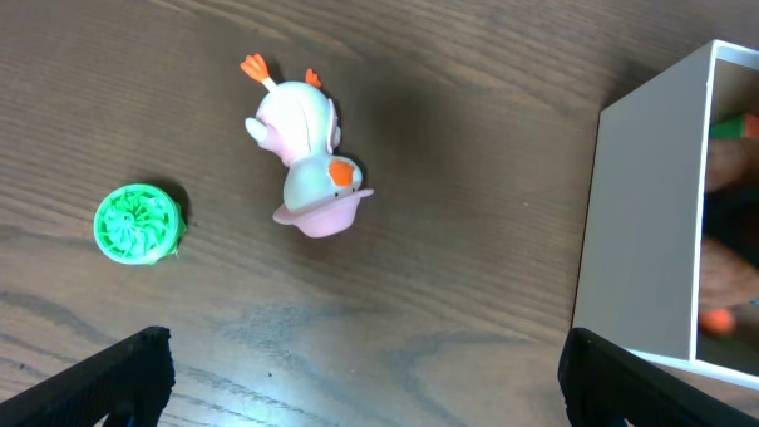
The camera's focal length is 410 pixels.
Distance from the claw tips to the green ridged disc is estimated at 214 millimetres.
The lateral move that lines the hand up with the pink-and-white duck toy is 35 millimetres to the left.
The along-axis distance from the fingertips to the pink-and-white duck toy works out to 180 millimetres.
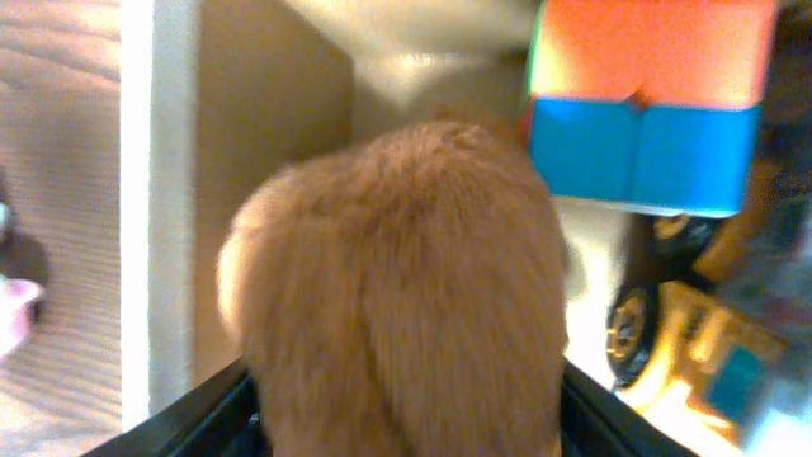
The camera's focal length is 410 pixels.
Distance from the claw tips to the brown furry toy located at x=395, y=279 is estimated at 34 millimetres.
